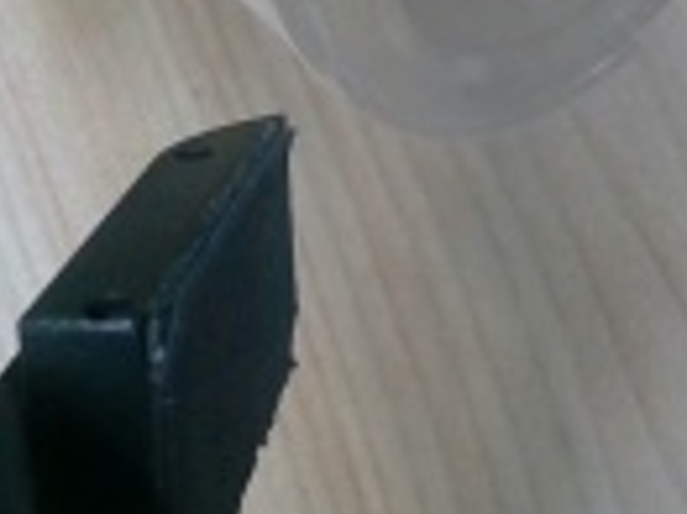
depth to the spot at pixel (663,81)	22.1 centimeters
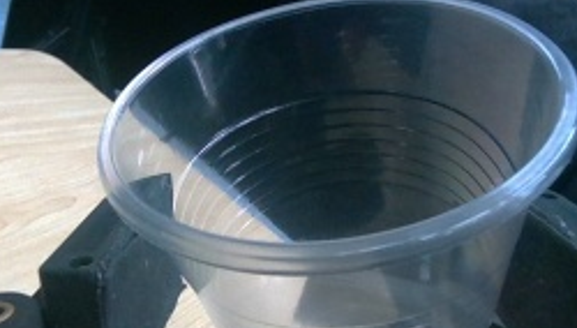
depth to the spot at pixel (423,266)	6.1 centimeters
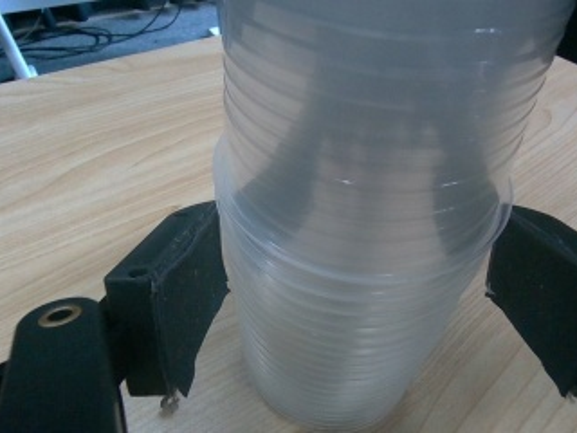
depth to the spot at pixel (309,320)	7.8 centimeters
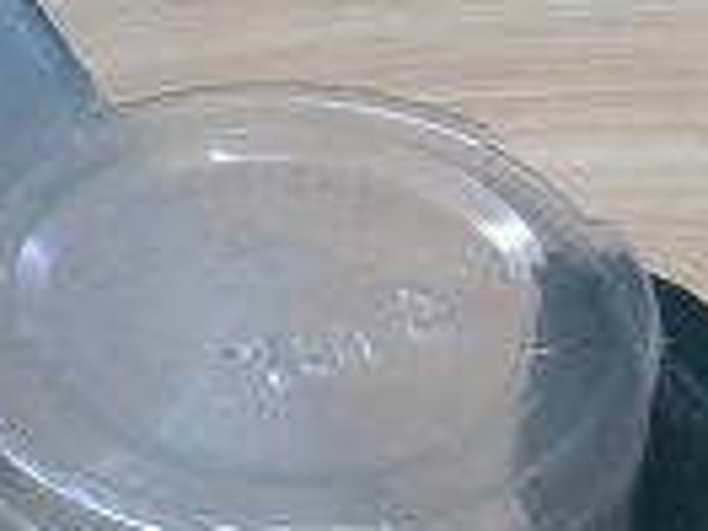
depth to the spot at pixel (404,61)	40.7 centimeters
